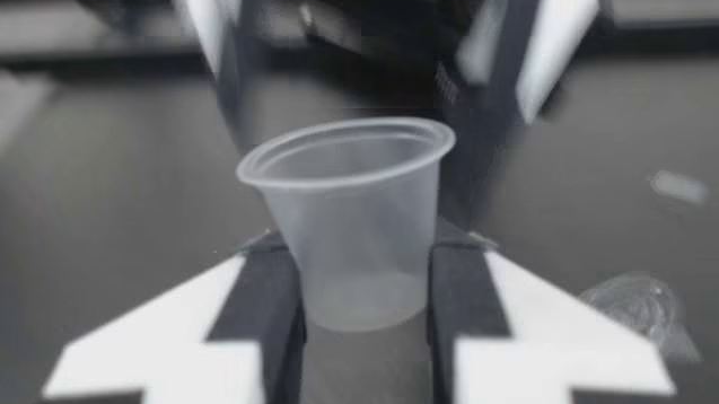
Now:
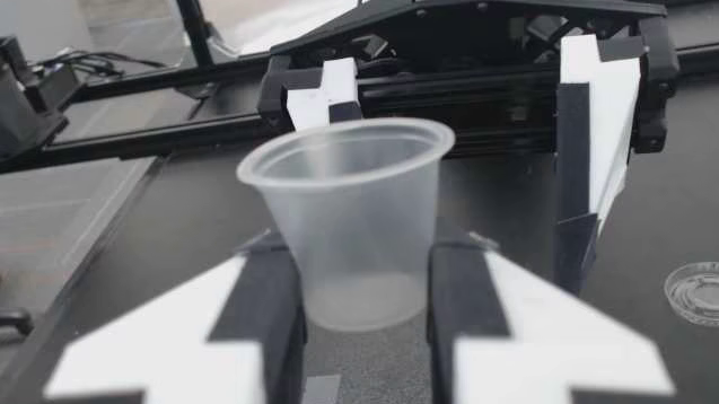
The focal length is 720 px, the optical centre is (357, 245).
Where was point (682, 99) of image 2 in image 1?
[610, 75]
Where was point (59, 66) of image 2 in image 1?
out of view
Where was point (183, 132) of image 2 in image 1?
[89, 58]
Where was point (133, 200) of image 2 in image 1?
[28, 127]
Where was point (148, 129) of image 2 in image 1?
[50, 51]
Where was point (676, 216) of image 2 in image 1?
[598, 190]
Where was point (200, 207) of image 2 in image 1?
[103, 140]
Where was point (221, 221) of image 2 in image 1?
[126, 158]
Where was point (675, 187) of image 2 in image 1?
[599, 162]
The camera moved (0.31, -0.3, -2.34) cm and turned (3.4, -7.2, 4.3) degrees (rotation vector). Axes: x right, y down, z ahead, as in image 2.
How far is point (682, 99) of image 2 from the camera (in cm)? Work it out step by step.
Match in image 1: (610, 75)
Lens distortion: small
Corrected for the turn = (610, 75) rotated by (-3.4, 7.2, -4.3) degrees = (700, 89)
Parallax in x = 700 - 682 = 18 px
Pixels from centre = 700 - 357 = 343 px
Depth = (focal length * move right - pixels from centre * move ahead) / parallax = (720 * 0.31 - 343 * (-2.34)) / 18 = (223.2 - (-802.62)) / 18 = 1025.82 / 18 = 57.0 cm
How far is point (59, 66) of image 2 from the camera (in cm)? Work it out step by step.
Match in image 1: out of view, so can't triangulate
Depth by eye ~ 84.8 cm
